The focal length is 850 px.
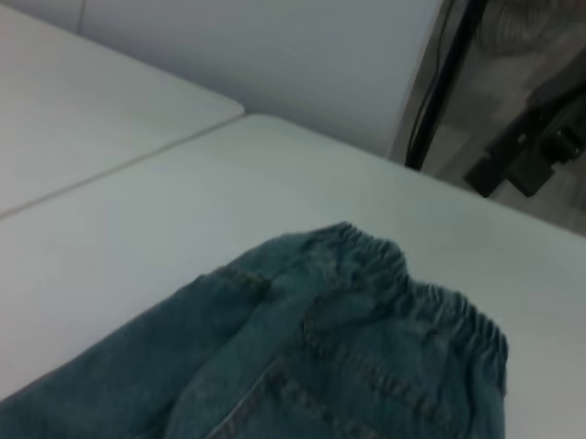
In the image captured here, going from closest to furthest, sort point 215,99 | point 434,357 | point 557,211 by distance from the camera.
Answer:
point 434,357 < point 215,99 < point 557,211

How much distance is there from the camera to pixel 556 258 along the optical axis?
2.331 feet

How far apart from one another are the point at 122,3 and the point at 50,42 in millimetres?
106

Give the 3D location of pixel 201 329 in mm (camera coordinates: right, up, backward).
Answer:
(-47, -56, -437)

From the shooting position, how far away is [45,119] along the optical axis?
69.0 cm

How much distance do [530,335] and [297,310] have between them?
0.629 ft

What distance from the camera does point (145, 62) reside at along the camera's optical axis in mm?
950

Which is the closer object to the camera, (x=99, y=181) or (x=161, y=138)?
(x=99, y=181)

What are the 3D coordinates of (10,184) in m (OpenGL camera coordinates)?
(-0.192, 0.024, -0.574)

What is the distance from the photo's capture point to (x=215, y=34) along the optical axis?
3.001 feet

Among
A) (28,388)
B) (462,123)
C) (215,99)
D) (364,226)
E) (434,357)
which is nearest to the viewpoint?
(28,388)

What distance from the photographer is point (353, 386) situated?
0.422 m

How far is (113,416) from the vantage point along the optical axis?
1.220 feet

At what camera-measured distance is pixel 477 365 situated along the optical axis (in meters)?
0.453

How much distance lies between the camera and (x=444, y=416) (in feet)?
1.331

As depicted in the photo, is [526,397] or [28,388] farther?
[526,397]

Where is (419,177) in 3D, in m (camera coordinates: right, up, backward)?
(0.119, 0.040, -0.801)

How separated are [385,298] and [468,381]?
75 mm

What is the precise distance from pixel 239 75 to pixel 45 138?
12.20 inches

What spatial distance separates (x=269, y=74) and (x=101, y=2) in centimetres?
21.7

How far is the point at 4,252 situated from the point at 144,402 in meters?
0.163

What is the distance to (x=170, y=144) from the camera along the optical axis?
0.714 m

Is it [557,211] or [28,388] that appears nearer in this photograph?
[28,388]
